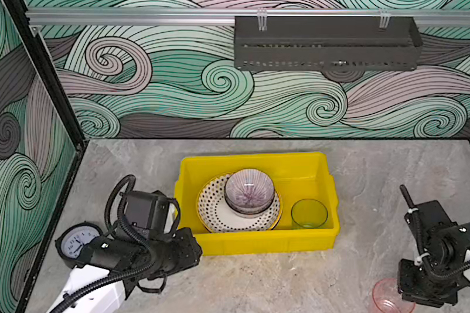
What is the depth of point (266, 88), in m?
1.14
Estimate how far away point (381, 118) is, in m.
1.23
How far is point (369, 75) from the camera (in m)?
1.12
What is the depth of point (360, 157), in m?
1.20
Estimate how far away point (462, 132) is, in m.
1.27
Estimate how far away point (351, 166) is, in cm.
117.6
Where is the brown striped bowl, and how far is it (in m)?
(247, 191), 1.025 m
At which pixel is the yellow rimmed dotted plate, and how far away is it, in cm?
(214, 213), 102.7 cm
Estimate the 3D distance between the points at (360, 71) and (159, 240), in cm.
71.1
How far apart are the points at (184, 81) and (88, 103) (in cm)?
28.6
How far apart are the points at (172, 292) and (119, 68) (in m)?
0.58
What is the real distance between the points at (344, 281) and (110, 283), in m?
0.58
